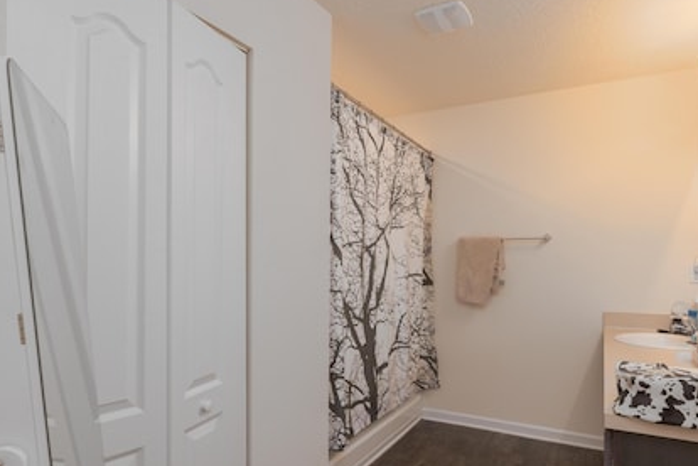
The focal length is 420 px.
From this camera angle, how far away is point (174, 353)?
1.31 m

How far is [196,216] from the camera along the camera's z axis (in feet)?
4.63

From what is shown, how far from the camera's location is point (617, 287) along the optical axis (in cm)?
265

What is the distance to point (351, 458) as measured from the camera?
7.78 ft

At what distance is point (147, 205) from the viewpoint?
4.12 feet

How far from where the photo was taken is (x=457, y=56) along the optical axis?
254 cm

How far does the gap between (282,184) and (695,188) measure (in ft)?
8.40

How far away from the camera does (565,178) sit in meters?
2.88

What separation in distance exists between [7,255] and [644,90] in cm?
334

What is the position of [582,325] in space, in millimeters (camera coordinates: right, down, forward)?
(1651, 653, 2758)

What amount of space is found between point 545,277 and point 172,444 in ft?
8.48

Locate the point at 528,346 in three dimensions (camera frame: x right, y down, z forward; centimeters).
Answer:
(135, 86, 295)

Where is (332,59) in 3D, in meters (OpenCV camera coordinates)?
(-0.08, -1.07, 2.69)

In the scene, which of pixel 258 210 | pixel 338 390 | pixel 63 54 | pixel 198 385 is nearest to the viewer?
pixel 63 54

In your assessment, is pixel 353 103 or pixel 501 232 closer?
pixel 353 103

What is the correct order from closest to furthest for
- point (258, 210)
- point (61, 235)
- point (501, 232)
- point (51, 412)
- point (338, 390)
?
1. point (51, 412)
2. point (61, 235)
3. point (258, 210)
4. point (338, 390)
5. point (501, 232)

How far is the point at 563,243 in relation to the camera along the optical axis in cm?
286

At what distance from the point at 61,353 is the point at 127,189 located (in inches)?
25.3

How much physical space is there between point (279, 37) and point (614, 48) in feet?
6.26

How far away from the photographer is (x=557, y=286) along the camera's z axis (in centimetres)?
287

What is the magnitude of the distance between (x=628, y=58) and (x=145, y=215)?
9.03ft

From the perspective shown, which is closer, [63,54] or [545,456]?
[63,54]

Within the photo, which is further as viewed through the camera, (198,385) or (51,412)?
(198,385)
